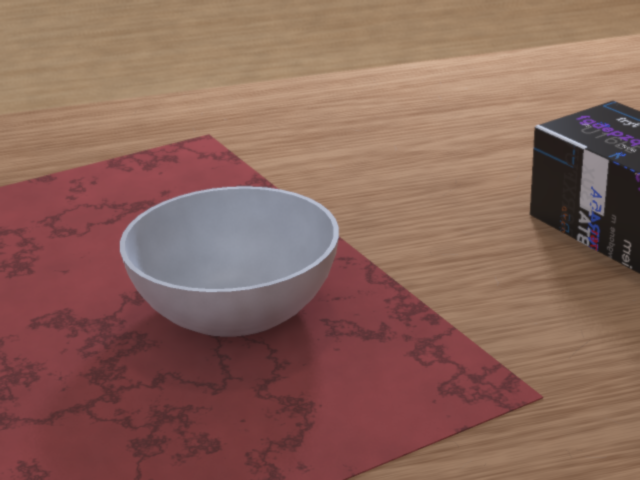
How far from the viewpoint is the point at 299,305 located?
0.662 metres

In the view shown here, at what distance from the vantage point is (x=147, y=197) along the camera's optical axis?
0.851m

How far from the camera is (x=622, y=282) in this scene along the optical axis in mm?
723

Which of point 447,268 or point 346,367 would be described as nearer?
point 346,367

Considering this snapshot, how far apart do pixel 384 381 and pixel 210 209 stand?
17.7cm

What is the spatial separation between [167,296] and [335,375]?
0.104m

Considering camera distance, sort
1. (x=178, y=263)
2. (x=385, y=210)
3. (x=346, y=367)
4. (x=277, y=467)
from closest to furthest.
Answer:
(x=277, y=467)
(x=346, y=367)
(x=178, y=263)
(x=385, y=210)

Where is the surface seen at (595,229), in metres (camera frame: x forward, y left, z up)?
(0.752, -0.180, 0.007)

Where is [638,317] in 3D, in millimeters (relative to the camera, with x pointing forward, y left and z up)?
(687, -190, -46)

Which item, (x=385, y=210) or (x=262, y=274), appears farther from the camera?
(x=385, y=210)

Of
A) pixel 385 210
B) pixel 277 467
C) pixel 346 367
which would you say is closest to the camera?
pixel 277 467

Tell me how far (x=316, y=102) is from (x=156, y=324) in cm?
36.3

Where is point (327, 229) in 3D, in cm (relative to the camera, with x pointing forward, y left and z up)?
(70.3, -0.5, 0.6)

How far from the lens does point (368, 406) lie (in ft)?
2.031

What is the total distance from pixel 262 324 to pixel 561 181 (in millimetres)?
239

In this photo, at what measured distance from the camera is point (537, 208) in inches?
31.32

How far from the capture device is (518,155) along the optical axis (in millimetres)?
893

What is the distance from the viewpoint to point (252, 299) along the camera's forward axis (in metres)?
0.634

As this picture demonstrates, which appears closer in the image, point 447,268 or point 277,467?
point 277,467

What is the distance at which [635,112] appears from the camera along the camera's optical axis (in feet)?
2.576

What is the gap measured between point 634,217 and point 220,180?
12.33 inches

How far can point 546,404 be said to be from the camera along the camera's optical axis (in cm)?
61.6

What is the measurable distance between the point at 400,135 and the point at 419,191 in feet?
0.338
